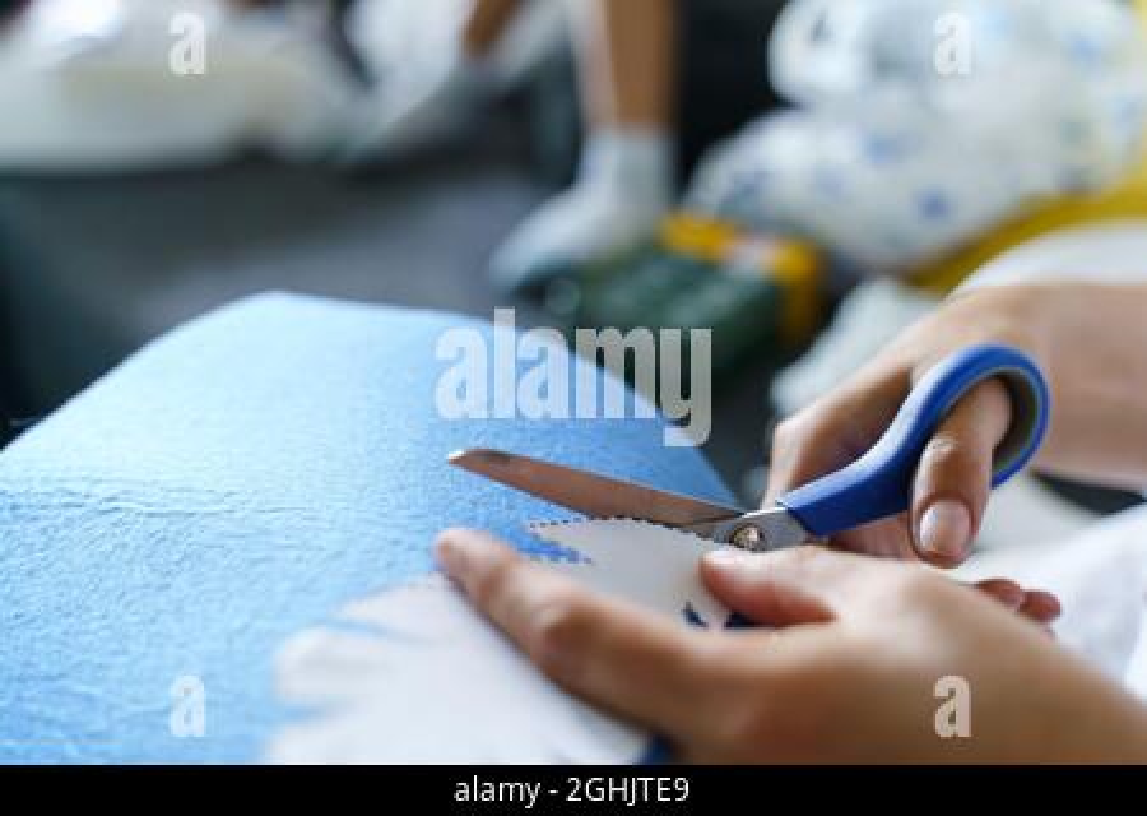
| the scissor blade located at (590, 490) measured length | 9.7 cm |
| the scissors located at (816, 498) maximum length | 20.2 cm |
| the scissor blade located at (590, 490) ↔ the white sock located at (595, 207) distance | 85.3 cm |
